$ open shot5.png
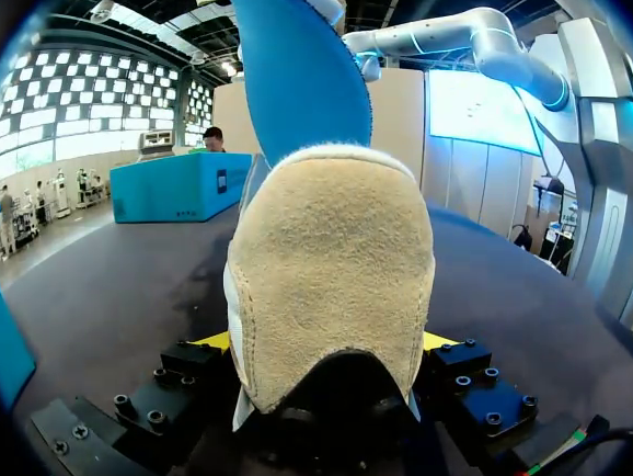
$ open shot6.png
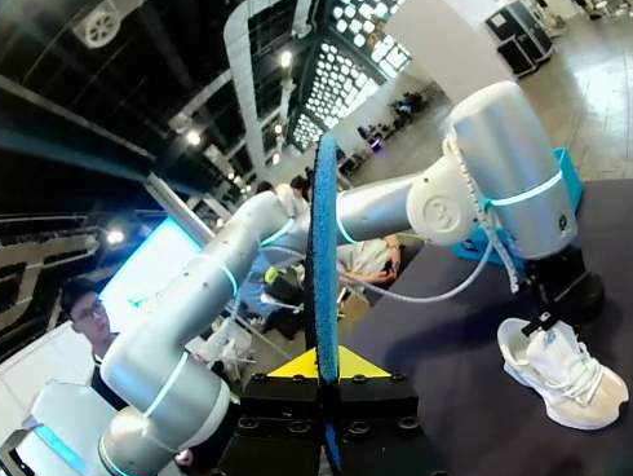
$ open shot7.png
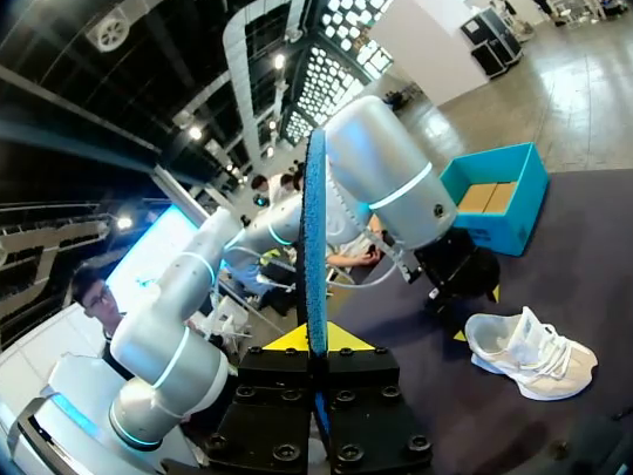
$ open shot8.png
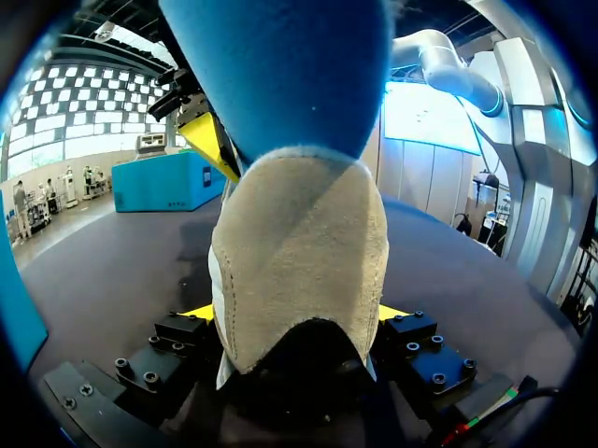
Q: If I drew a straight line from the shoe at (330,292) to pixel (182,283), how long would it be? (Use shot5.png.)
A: Around 22 centimetres.
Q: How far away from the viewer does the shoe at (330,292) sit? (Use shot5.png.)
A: 5 centimetres from the camera.
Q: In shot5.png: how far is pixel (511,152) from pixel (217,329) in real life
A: Approximately 288 centimetres.
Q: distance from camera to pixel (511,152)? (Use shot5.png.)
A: 172 centimetres or so.
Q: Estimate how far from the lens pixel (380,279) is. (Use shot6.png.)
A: That's 151 centimetres.
